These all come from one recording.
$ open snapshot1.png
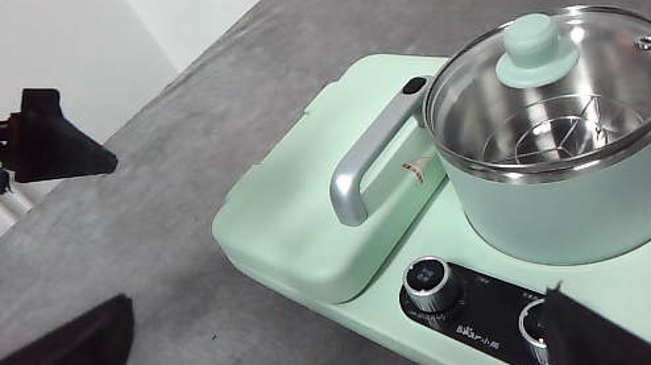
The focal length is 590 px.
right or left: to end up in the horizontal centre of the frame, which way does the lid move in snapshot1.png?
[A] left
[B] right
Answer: A
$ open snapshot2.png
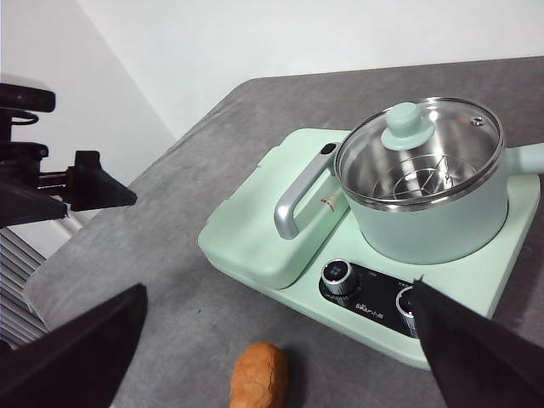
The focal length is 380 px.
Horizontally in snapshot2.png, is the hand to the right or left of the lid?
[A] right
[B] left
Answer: B
